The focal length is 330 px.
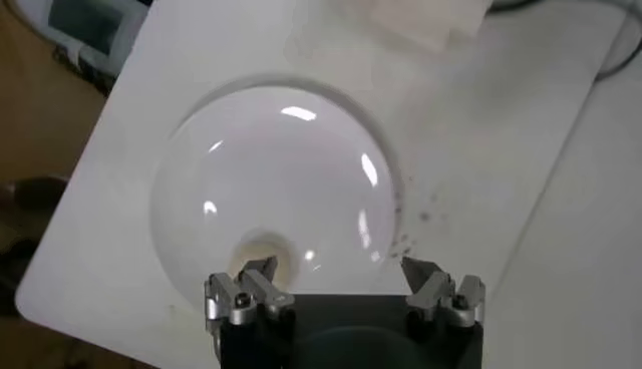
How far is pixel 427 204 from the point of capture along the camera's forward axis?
1.539 feet

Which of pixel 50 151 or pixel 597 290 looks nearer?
pixel 597 290

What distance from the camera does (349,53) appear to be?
0.442m

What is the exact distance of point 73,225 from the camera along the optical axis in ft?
1.368

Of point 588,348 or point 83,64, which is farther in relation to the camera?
point 83,64

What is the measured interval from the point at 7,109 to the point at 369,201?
4.012ft

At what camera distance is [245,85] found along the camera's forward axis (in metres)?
0.431

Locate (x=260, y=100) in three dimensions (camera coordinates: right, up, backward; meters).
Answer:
(-0.081, 0.108, -0.415)

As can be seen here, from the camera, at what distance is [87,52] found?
0.855 meters

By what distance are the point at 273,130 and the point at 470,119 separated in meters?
0.279

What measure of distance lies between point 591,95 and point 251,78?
0.494m

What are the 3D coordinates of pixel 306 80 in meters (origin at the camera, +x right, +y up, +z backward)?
(-0.024, 0.141, -0.438)

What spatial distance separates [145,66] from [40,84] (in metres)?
0.914

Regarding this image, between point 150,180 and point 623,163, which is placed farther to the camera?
point 623,163

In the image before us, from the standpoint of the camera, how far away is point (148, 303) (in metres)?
0.435

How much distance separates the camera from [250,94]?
1.345 ft

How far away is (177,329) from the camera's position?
442 mm

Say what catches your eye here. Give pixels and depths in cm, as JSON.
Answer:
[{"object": "pale dome", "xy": [267, 247], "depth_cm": 44.5}]
